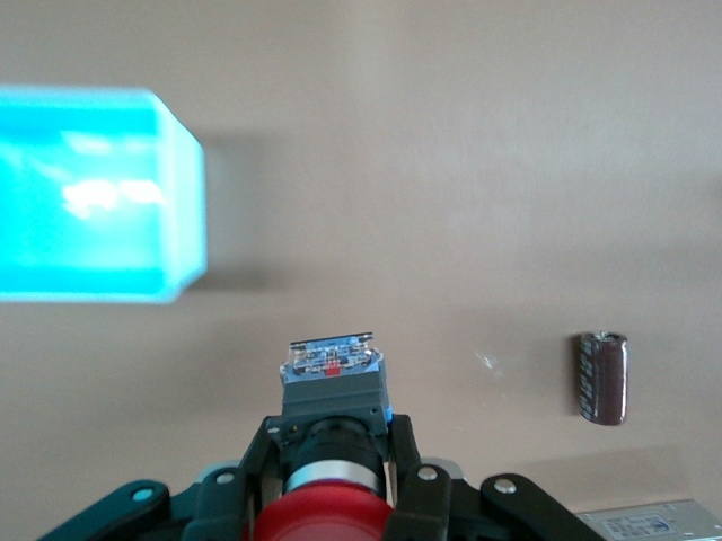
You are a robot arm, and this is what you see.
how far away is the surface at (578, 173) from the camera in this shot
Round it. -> 12 in
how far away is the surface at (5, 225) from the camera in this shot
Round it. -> 11 in
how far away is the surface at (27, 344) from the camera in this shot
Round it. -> 12 in
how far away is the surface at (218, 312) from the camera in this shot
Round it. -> 12 in
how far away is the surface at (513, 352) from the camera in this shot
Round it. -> 13 in
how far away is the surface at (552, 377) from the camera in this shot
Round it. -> 13 in
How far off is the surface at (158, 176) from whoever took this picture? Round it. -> 12 in
